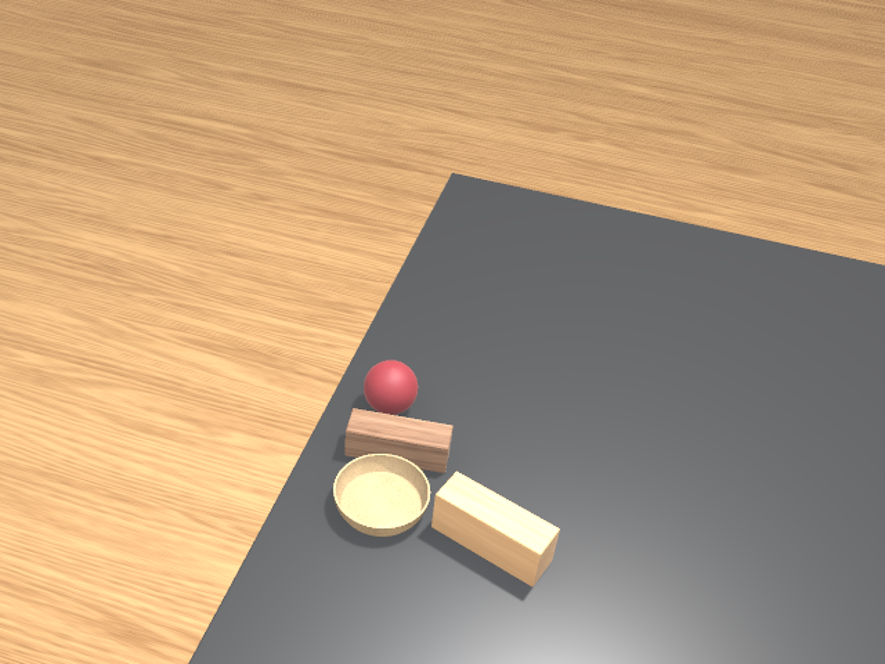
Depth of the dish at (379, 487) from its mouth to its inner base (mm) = 18
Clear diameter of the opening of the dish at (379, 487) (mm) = 87
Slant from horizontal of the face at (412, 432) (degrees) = 0
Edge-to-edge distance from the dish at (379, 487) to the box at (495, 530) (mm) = 8
